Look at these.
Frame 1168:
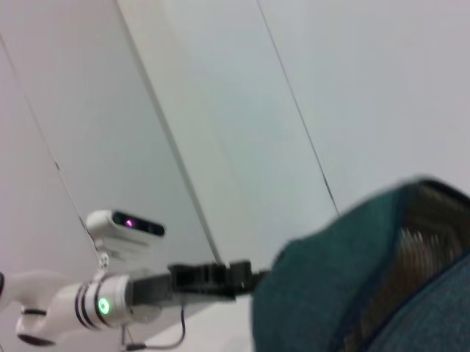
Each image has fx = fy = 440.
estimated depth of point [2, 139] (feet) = 4.3
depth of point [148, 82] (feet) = 4.5
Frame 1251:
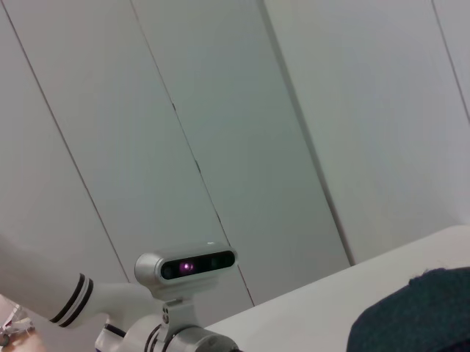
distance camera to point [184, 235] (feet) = 4.8
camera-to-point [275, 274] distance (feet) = 4.9
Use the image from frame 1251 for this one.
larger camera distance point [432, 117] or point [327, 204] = point [327, 204]
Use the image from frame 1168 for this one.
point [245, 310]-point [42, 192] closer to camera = point [245, 310]
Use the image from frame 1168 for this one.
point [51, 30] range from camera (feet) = 4.3
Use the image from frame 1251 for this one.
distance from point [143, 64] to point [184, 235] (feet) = 1.8
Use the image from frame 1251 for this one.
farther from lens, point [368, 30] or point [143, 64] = point [143, 64]
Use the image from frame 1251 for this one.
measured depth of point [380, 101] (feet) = 2.7
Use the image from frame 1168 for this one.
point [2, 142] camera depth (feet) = 4.3
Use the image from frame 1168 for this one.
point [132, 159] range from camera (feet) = 4.7
